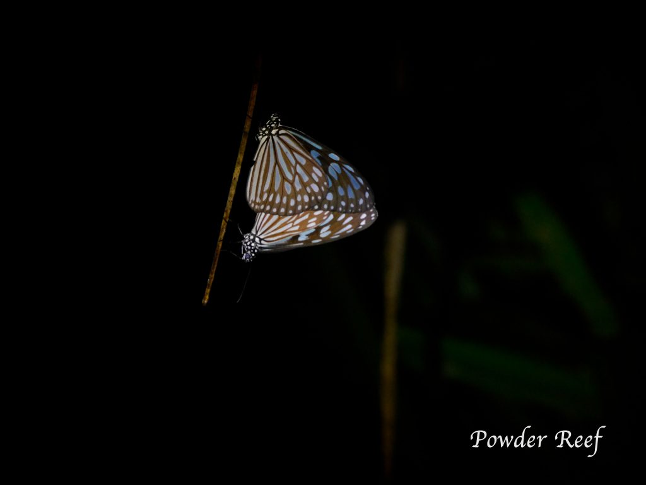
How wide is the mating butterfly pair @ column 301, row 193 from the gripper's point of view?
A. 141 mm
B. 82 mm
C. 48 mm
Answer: C
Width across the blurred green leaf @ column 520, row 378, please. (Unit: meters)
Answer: 0.023 m
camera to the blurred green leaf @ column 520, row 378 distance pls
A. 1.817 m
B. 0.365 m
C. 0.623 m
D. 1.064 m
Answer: B
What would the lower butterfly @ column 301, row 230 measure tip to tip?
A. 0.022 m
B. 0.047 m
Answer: B
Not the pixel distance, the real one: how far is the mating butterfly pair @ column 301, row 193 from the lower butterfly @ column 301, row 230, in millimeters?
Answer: 19 mm
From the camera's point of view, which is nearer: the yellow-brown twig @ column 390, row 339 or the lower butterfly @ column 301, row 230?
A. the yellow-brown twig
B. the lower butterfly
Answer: B
